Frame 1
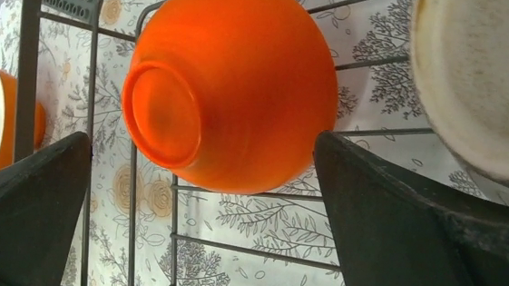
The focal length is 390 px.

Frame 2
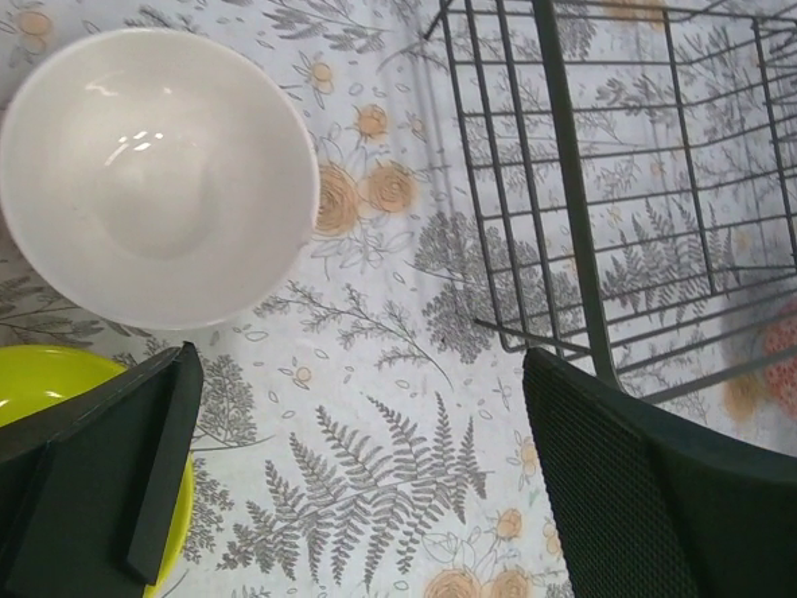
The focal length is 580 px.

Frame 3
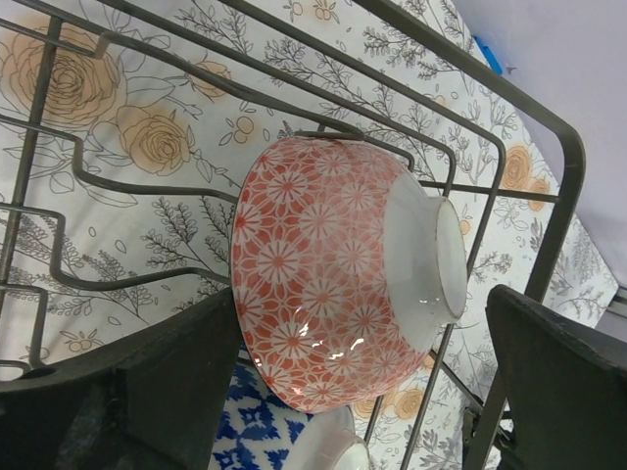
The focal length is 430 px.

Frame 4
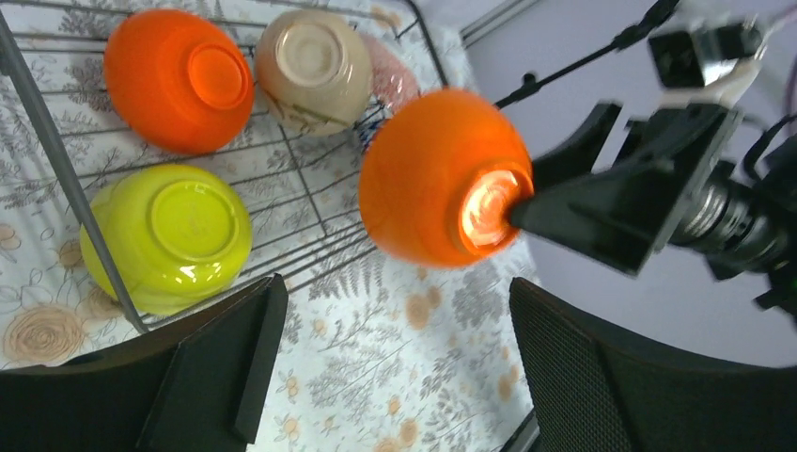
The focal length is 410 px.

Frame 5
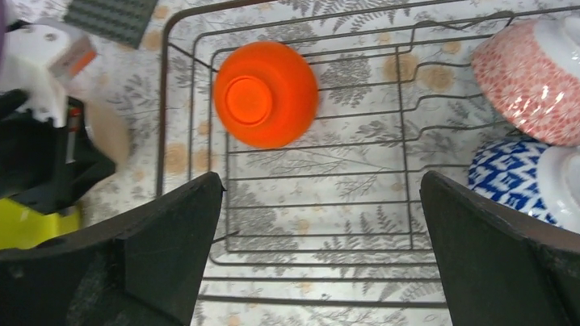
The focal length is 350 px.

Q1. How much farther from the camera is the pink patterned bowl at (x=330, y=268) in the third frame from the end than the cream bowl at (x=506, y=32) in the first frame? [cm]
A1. 5.9

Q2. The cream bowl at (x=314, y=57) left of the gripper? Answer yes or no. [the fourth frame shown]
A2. yes

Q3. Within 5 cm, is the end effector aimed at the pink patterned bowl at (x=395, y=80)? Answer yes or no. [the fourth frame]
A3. no

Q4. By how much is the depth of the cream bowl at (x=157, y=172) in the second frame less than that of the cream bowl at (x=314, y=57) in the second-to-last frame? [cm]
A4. 7.3

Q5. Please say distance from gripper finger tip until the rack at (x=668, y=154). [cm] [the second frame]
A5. 38.6

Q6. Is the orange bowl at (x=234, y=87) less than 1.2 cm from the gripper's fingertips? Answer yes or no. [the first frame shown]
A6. no

